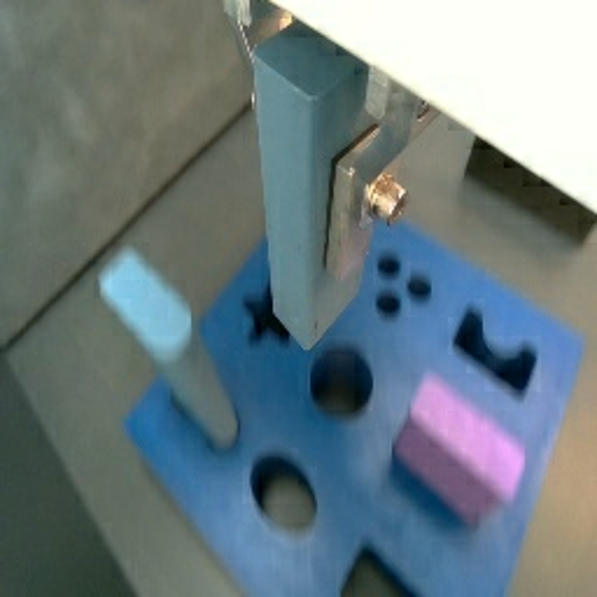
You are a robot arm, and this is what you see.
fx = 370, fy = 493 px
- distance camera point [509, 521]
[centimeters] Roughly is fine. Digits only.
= 21
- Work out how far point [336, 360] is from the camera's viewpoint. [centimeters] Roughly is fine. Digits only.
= 27
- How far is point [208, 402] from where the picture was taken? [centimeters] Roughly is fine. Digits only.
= 19
